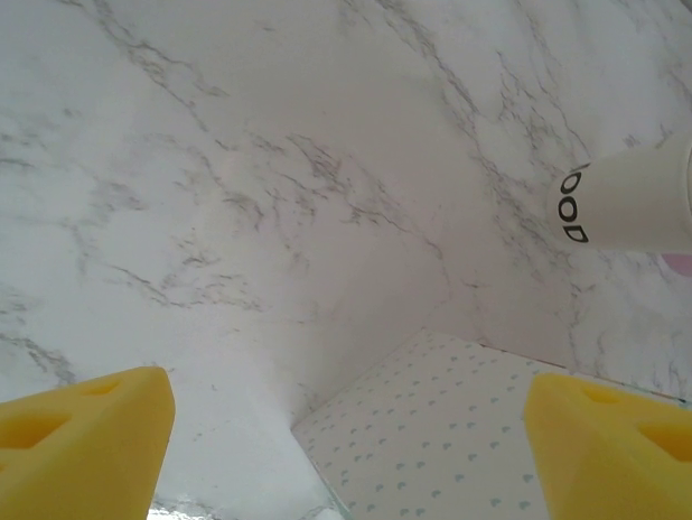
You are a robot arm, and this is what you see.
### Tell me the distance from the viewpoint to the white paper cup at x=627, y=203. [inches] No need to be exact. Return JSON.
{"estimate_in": 11}

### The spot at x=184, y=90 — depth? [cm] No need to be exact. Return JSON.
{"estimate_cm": 24}

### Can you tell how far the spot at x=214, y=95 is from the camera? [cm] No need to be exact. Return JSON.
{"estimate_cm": 25}

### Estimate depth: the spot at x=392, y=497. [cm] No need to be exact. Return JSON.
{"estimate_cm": 17}

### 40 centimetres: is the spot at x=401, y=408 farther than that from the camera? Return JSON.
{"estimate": false}

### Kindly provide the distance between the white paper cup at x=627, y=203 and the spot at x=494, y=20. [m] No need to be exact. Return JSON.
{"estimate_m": 0.17}

